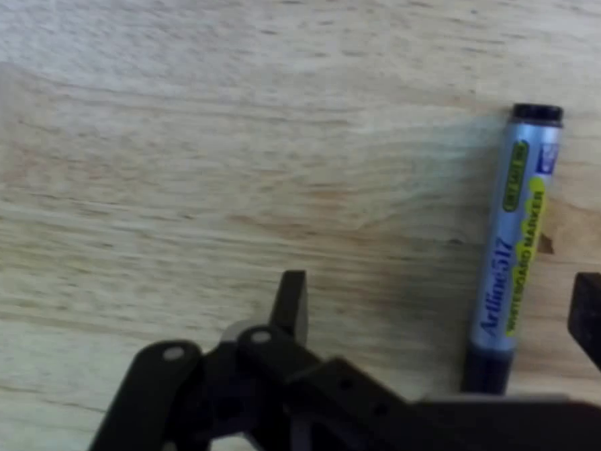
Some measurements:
Find the distance between the surface at (x=413, y=49) and the camera.
Answer: 6.9 inches
Find the distance between the surface at (x=186, y=115) and the camera.
Answer: 7.7 inches
Find the distance between the surface at (x=38, y=214) and the camera.
Answer: 8.6 inches
Find the distance between the surface at (x=539, y=354) and the camera.
Answer: 7.6 inches
